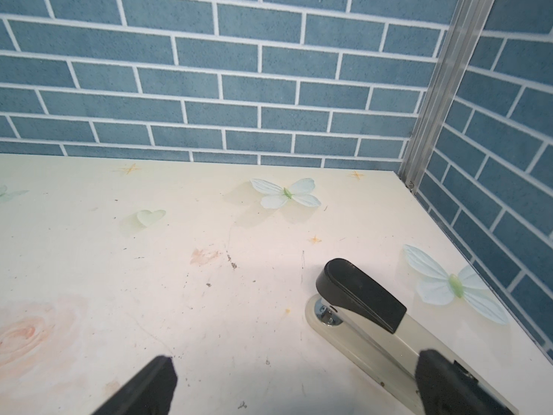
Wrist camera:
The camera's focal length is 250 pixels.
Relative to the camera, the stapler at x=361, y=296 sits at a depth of 17.5 cm.
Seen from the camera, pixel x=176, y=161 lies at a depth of 45.5 cm.
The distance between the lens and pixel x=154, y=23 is 36.9 cm.
